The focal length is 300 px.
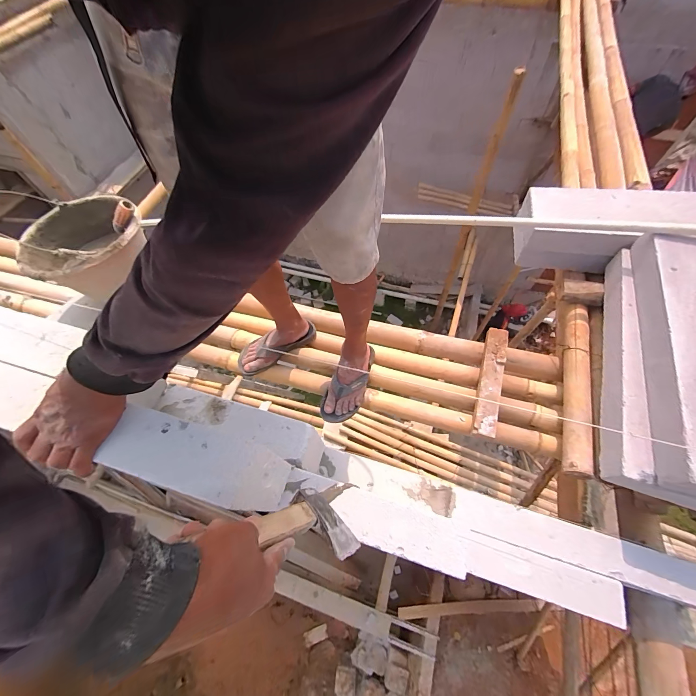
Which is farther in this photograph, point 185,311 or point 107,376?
point 107,376

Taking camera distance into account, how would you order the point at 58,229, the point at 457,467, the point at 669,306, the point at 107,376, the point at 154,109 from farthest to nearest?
the point at 457,467
the point at 58,229
the point at 669,306
the point at 154,109
the point at 107,376

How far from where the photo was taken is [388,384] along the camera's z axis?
0.89 m

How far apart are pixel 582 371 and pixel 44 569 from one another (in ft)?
3.22

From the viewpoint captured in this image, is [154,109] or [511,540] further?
[511,540]

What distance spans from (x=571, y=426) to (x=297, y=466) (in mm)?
635

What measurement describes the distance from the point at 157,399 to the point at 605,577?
36.38 inches

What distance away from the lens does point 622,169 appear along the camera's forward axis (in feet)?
3.72

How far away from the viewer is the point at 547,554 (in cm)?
60.8

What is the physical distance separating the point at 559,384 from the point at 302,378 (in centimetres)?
70.1

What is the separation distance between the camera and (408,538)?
1.535 ft

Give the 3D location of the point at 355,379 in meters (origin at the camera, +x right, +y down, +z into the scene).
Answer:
(0.020, 0.086, 0.826)

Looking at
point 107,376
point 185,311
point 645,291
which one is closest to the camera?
point 185,311

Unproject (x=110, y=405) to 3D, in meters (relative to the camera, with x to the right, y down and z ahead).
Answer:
(-0.274, 0.066, 0.351)

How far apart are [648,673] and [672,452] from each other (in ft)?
1.58

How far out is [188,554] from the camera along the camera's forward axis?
19.7 cm

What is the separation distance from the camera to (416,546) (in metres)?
0.46

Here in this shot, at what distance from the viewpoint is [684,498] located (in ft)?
1.79

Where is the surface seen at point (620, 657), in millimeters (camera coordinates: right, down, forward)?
(903, 1028, 1010)

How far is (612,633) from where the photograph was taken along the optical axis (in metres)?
1.05

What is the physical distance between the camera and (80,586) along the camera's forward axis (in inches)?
5.72

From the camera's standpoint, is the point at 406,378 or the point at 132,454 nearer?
the point at 132,454

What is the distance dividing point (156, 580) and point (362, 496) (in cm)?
37.5
